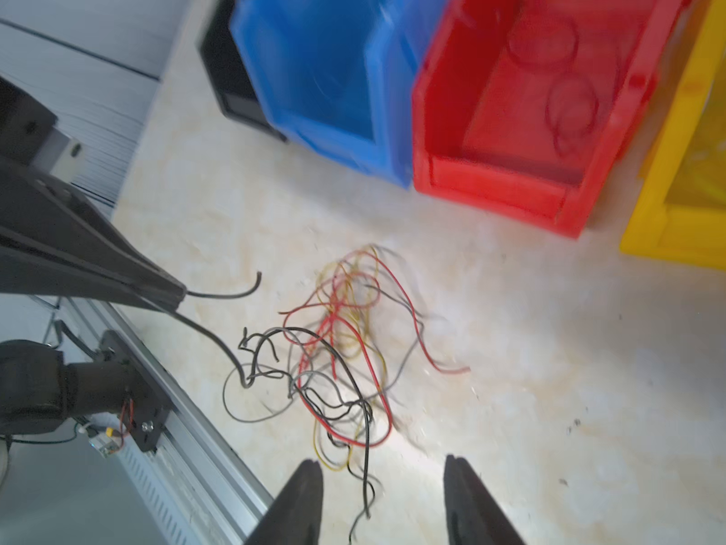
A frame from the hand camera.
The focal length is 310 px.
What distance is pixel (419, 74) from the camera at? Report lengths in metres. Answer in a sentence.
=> Measured from the camera, pixel (419, 74) is 0.196 metres away.
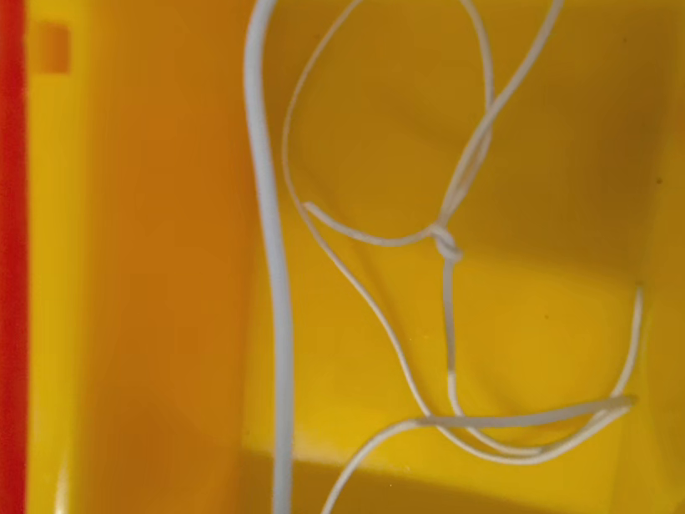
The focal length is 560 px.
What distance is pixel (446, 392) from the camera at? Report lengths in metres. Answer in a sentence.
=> Measured from the camera, pixel (446, 392) is 0.155 metres away.
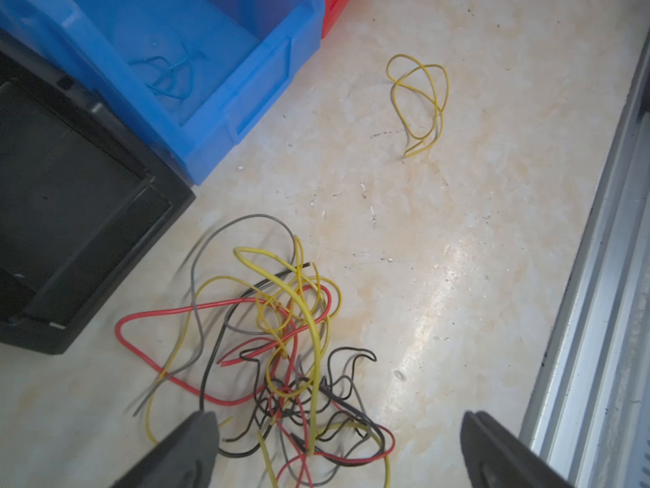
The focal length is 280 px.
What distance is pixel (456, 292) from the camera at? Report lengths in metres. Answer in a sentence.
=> Measured from the camera, pixel (456, 292) is 0.234 metres away.
